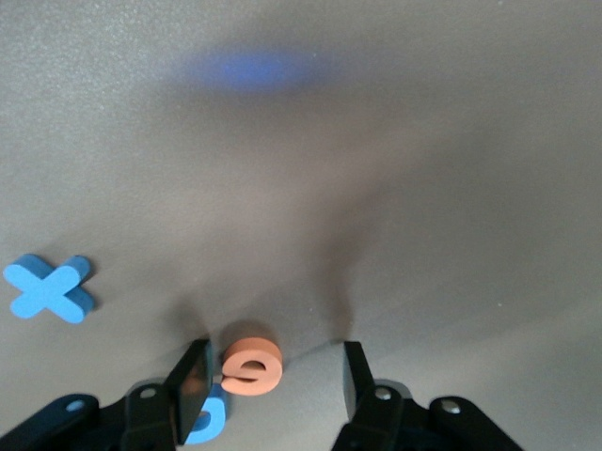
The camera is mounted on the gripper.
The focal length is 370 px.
Is the spot at pixel (236, 203) nearer to the camera than the spot at pixel (483, 329), or the other way round?
a: the spot at pixel (483, 329)
b: the spot at pixel (236, 203)
-> b
Is the spot at pixel (332, 38) nearer to the camera than the spot at pixel (398, 249), or the other way round?
a: the spot at pixel (398, 249)
b: the spot at pixel (332, 38)
-> b
distance from camera to the spot at pixel (212, 307)?
a: 2.8 cm
b: 4.9 cm
c: 14.6 cm
d: 8.4 cm
-> c
Estimate depth: the spot at pixel (574, 83).
a: 5.9 cm
b: 25.8 cm
c: 12.4 cm
-> c
What depth would a depth sensor at the camera report for the spot at pixel (12, 130)?
a: 7.6 cm
b: 11.3 cm
c: 5.1 cm
-> b
What is the Euclidean distance between the spot at pixel (483, 329) and the spot at pixel (236, 203)?
a: 12.4 cm
b: 26.9 cm
-> a
